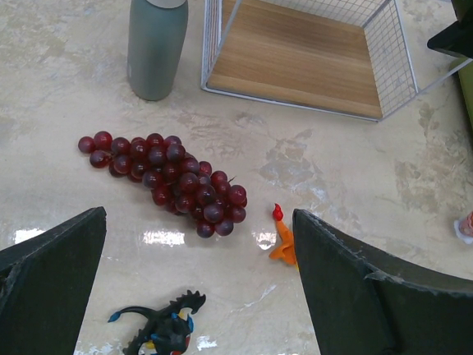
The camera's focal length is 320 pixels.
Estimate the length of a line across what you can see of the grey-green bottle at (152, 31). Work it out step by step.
True span ≈ 5.9 cm
Edges: (129, 30), (184, 33)
Apparent span = √((184 − 129)² + (33 − 30)²) = 55 px
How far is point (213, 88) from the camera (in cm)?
44.7
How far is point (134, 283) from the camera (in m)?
0.338
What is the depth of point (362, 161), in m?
0.482
